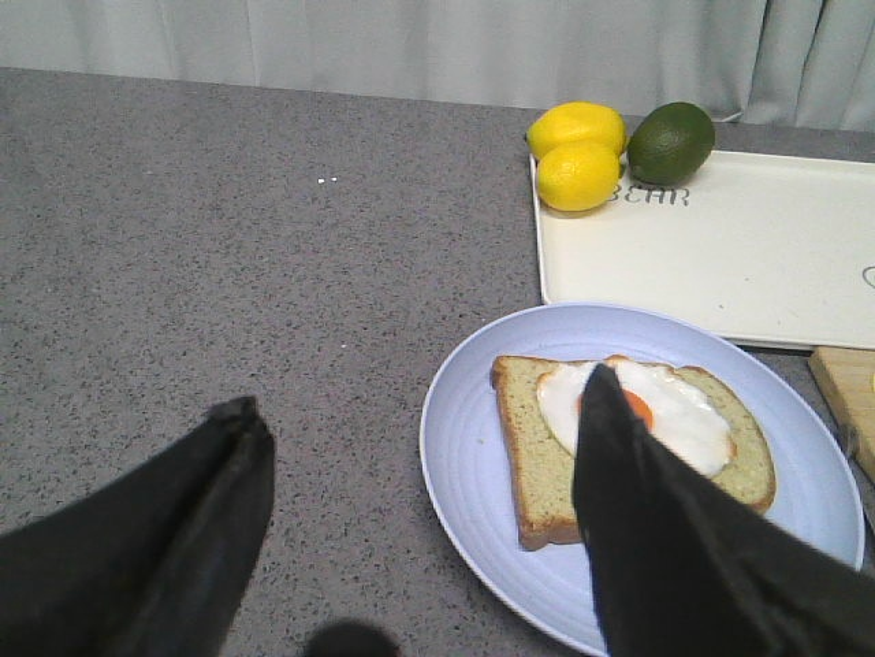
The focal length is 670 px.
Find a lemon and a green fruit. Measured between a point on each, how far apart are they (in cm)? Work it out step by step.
Lemon: pixel (579, 171), depth ≈ 53.9 cm
Green fruit: pixel (673, 143), depth ≈ 57.3 cm
Gap in the image plane ≈ 9.2 cm
Depth gap = 57.3 - 53.9 = 3.4 cm
Distance = √(gap in the image plane² + depth gap²) = √(9.2² + 3.4²) = 9.8 cm
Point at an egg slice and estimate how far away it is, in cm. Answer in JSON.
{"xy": [676, 411], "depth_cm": 36.9}
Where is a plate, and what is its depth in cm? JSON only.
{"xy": [542, 585], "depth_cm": 31.8}
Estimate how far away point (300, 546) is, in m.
0.333
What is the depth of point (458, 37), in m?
0.684
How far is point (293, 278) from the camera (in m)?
0.490
